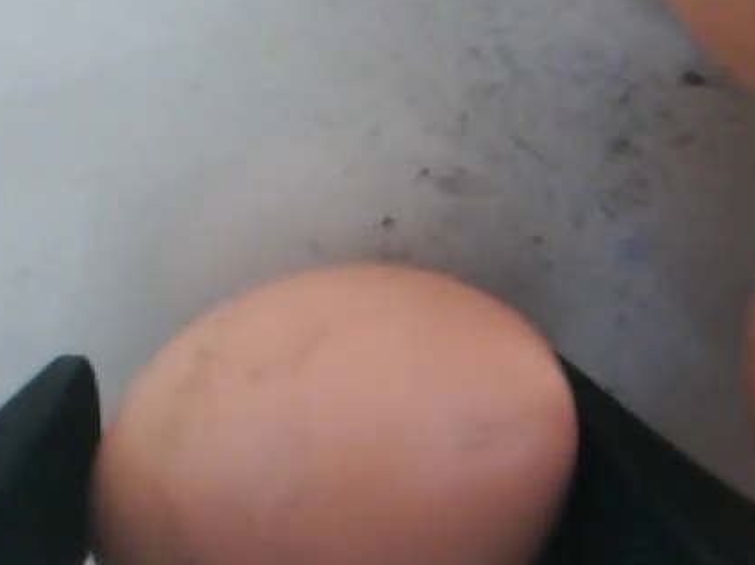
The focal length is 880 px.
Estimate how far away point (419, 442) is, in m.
0.088
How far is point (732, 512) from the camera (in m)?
0.081
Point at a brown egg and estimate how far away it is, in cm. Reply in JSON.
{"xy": [331, 471], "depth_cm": 8.7}
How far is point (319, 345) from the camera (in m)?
0.093
